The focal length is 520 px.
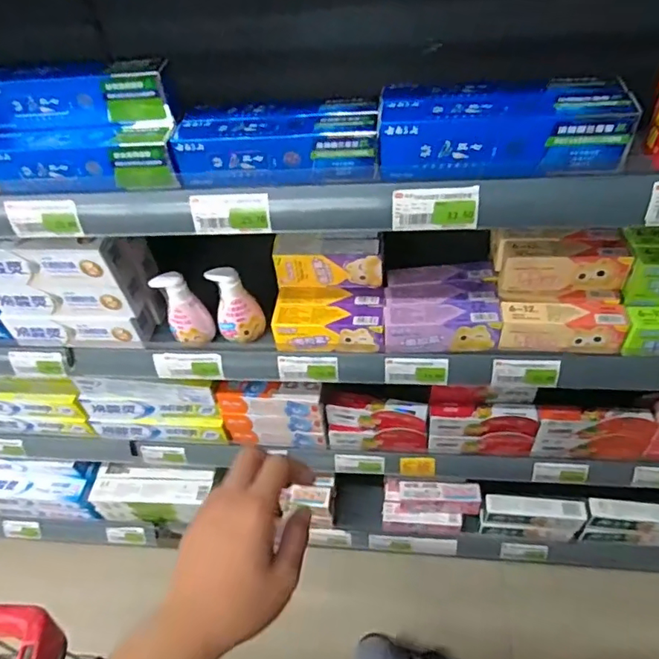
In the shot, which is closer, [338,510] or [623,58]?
[623,58]

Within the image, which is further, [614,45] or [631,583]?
[631,583]

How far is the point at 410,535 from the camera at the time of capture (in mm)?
966

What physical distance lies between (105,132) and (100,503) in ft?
2.411

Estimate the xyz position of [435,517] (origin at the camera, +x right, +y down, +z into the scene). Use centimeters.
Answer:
(19.1, 33.9, 93.7)

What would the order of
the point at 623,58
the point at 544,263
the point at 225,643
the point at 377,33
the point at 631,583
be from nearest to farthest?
the point at 225,643 < the point at 544,263 < the point at 623,58 < the point at 377,33 < the point at 631,583

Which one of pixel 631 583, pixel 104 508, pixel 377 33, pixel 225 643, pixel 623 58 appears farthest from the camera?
pixel 631 583

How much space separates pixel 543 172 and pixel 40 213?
1.664 feet

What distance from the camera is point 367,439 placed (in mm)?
838

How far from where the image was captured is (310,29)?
2.872ft

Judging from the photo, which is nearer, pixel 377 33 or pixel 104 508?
pixel 377 33

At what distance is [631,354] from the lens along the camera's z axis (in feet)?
2.087

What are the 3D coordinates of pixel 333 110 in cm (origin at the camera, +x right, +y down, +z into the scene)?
(0.4, -21.1, 50.1)

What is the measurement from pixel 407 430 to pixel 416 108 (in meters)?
0.494

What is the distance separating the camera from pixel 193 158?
0.500m

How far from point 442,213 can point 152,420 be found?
0.608 meters

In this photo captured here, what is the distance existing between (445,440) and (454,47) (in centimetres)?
66.3

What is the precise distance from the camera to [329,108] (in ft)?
1.645

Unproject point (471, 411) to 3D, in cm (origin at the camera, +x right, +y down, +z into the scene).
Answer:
(21.7, 12.5, 79.1)

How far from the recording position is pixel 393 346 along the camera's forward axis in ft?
2.187

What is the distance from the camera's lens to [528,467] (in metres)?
0.839

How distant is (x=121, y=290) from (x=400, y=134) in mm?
394

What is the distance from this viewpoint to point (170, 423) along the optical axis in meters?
0.867
